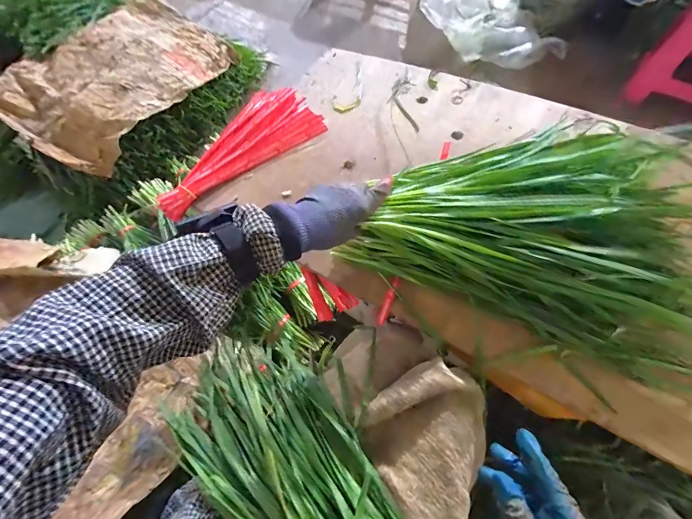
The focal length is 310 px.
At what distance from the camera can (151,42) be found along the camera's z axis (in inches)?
39.59

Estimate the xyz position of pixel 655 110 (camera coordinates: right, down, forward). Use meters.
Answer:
(1.056, -0.508, 1.048)

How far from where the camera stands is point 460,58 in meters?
1.244

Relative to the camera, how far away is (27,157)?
3.370 feet

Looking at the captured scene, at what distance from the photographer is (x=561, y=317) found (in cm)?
39.0

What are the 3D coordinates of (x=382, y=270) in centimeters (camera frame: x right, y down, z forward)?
(5.2, 1.6, 44.7)

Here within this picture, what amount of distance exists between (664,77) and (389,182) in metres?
1.201

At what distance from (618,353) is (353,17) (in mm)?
1683

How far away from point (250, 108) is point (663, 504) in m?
0.933

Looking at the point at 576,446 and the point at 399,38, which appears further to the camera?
the point at 399,38

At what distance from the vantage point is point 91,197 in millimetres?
943

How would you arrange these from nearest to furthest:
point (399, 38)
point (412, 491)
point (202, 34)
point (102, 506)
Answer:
point (412, 491) < point (102, 506) < point (202, 34) < point (399, 38)

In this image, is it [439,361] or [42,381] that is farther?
[439,361]

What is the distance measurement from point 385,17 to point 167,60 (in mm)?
989

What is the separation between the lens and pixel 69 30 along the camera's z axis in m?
1.003

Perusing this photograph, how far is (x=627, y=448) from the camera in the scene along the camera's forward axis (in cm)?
51.0

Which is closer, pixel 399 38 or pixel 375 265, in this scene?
pixel 375 265

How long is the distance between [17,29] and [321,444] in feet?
5.352

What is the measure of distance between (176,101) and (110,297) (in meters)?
0.956

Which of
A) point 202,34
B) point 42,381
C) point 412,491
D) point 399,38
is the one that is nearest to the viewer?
point 42,381

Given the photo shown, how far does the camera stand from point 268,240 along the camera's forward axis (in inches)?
12.20

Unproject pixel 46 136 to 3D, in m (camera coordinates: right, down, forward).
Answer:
(-0.893, -0.368, 0.918)

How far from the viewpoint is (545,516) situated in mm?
273
